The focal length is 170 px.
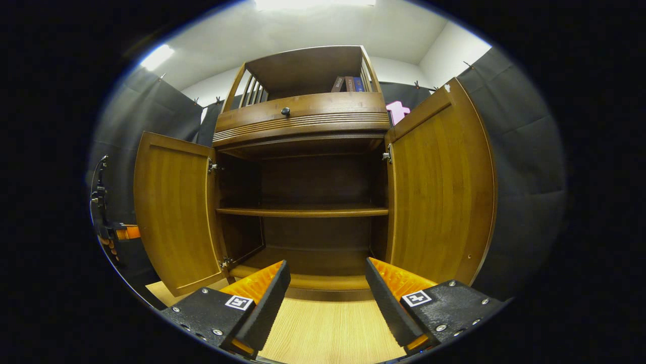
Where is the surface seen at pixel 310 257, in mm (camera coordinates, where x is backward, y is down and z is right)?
(-698, 384, -68)

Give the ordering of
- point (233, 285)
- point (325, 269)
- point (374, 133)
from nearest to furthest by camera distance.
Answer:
1. point (233, 285)
2. point (374, 133)
3. point (325, 269)

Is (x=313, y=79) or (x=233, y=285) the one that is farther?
(x=313, y=79)

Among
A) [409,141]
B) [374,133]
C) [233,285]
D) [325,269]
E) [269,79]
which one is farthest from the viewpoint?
[269,79]

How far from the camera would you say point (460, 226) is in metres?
0.15

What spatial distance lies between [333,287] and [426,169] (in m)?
0.47

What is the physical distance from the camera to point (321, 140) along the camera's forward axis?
1.391 feet

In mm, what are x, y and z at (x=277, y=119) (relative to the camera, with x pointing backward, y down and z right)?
(-408, -211, -132)

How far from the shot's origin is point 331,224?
0.79m

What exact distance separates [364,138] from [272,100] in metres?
0.31

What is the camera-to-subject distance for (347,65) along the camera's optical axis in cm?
60.1

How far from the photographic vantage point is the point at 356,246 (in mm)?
763

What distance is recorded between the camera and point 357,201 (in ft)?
2.46

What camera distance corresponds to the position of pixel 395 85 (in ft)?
3.20

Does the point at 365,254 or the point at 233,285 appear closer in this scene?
the point at 233,285

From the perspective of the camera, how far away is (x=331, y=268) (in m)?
0.58

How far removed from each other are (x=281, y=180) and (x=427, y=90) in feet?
4.74

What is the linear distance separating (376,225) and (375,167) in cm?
25.8

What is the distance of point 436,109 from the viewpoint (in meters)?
0.17

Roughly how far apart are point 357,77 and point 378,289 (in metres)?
0.98

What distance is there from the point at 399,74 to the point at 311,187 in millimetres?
1429

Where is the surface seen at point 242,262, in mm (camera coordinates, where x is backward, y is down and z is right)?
(-552, 371, -350)
